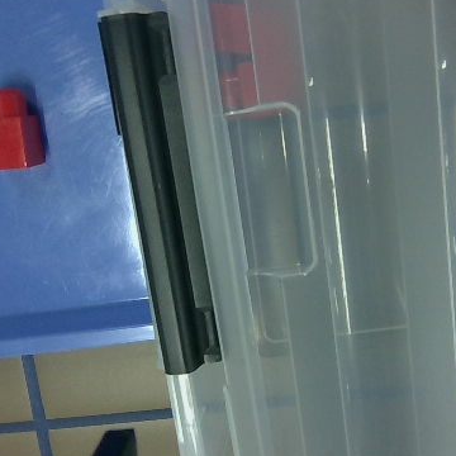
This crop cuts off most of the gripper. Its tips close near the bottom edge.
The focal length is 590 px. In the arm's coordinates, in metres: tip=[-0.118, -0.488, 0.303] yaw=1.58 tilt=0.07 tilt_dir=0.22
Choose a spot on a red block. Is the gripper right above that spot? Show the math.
Red block: pixel (8, 131)
Going straight down, the gripper lands at: (279, 231)
Gap right in the image ≈ -0.188 m
Gap up in the image ≈ 0.084 m
Image right, in the arm's axes = (cos(yaw), sin(yaw)) = (cos(1.58), sin(1.58)) = (-0.009, 1.000)
Image up, in the arm's axes = (-sin(yaw), cos(yaw)) = (-1.000, -0.009)
Move = gap right × image right + gap up × image up = -0.188 × (-0.009, 1.000) + 0.084 × (-1.000, -0.009) = (-0.082, -0.189) m
Goal = tip + move = (-0.118, -0.488) + (-0.082, -0.189) = (-0.200, -0.677) m
Length of the move = √((-0.082)² + (-0.189)²) = 0.206 m
Lined up (within 0.02 m)? 0.206 ≥ 0.02, so no
